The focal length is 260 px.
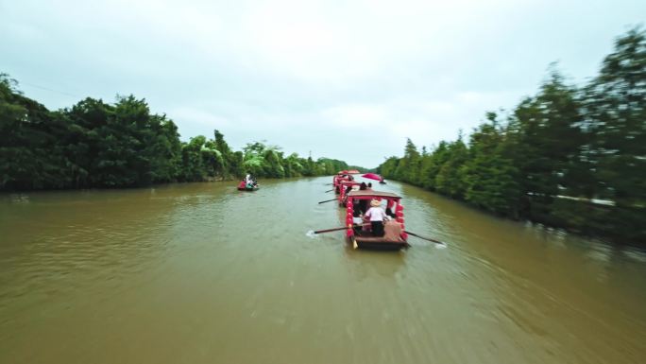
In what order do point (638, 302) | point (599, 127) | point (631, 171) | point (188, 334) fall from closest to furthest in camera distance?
point (188, 334)
point (638, 302)
point (631, 171)
point (599, 127)

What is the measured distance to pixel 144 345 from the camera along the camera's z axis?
3609 mm

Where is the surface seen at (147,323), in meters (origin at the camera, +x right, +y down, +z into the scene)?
(-2.80, 2.26, 4.16)

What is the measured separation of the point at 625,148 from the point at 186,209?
1890 cm

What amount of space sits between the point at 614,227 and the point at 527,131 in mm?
5823

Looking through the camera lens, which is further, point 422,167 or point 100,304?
point 422,167

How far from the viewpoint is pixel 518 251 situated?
9312mm

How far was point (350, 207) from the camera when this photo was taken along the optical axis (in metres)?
9.72

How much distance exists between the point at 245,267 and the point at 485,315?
548cm

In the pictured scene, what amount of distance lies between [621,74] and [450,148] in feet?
79.0

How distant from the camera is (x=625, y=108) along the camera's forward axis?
26.0 ft

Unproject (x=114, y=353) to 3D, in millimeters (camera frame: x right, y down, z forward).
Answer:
(-2743, 2252, 3432)

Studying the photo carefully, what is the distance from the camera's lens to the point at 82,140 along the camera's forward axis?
23.3m

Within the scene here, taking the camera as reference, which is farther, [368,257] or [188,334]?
[368,257]

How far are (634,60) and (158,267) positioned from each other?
47.5 ft

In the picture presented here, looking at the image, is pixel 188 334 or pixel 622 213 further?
pixel 622 213

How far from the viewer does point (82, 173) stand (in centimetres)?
2336

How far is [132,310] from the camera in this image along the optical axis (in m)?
4.56

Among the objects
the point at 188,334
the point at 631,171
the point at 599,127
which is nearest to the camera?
the point at 188,334

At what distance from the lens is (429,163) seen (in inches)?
1473

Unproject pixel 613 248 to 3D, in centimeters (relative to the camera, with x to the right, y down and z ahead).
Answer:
(1071, 244, 961)

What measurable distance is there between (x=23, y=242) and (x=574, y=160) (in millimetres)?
19491

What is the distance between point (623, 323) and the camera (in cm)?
474
